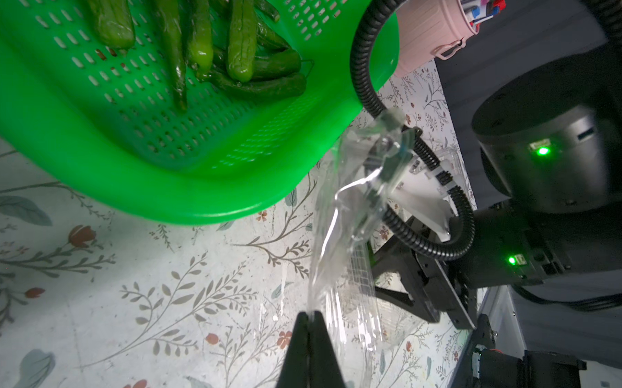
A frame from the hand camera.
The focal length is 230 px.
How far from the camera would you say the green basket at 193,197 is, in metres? 0.084 metres
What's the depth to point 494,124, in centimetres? 13.0 centimetres
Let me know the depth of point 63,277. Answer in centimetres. 12.4 centimetres
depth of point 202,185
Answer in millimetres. 87 millimetres
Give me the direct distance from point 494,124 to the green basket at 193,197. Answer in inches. 6.2 inches
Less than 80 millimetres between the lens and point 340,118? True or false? false
